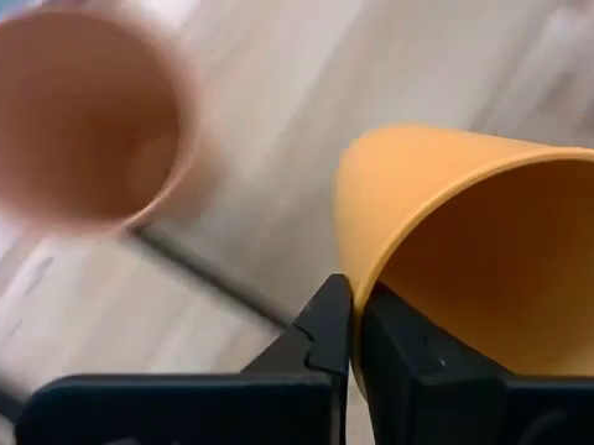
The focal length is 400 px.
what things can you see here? there are two cups, a black gripper and a pale streaky surface with a dark line across it.
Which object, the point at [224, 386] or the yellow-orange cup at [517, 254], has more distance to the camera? the yellow-orange cup at [517, 254]
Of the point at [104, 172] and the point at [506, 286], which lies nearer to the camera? the point at [506, 286]
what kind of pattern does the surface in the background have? it has pale, wood-like streaks running diagonally.
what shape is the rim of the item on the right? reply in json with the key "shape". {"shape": "round"}
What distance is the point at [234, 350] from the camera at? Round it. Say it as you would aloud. forty-one centimetres
